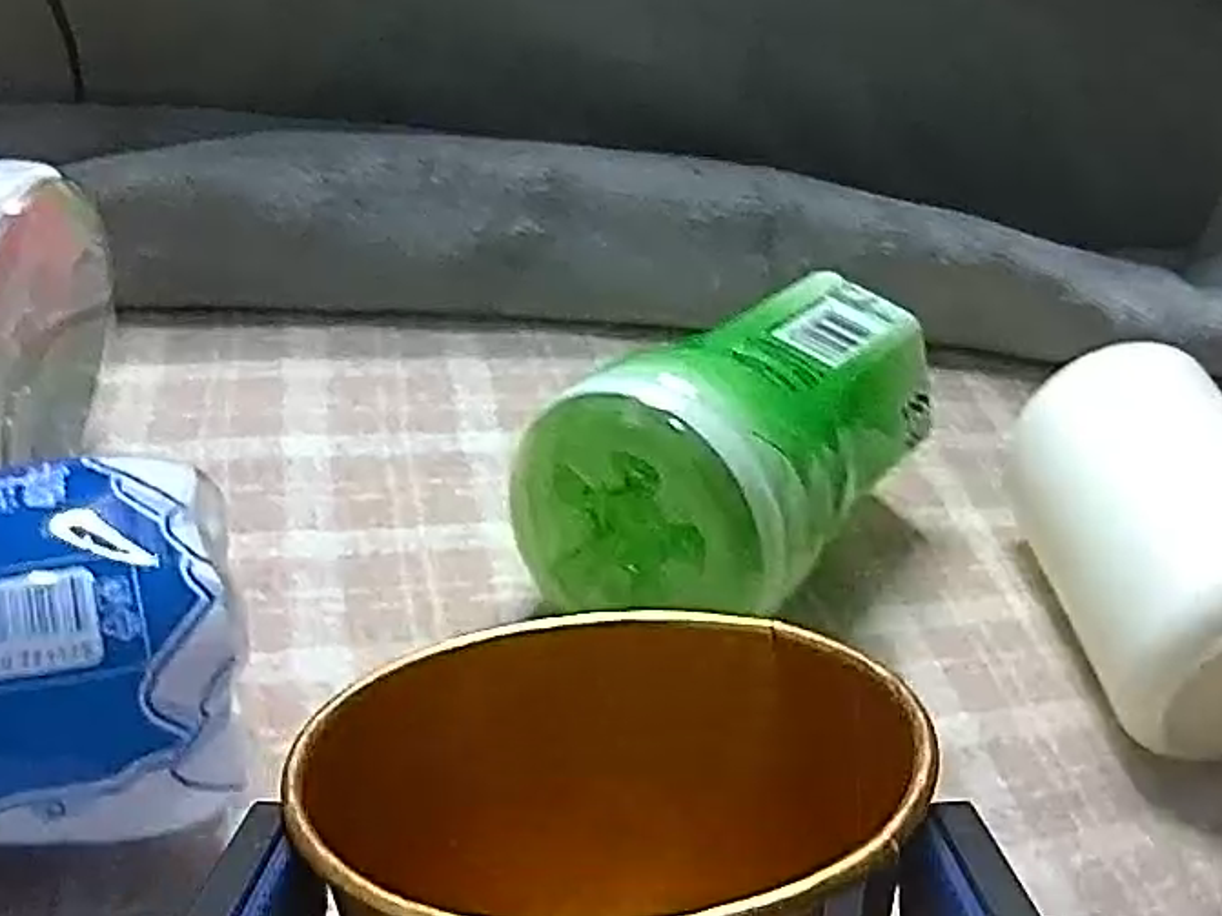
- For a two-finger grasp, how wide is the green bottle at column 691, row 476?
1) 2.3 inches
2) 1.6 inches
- 1)
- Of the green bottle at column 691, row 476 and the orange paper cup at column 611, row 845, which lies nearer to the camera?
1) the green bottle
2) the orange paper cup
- 2)
